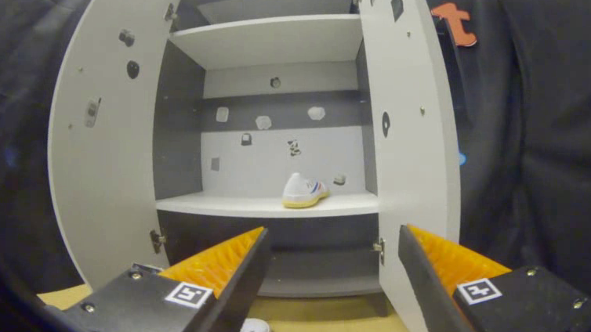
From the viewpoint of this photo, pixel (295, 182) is 463 mm away.
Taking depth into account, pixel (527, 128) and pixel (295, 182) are 1049 mm apart.
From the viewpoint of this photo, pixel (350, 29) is 495 mm away.
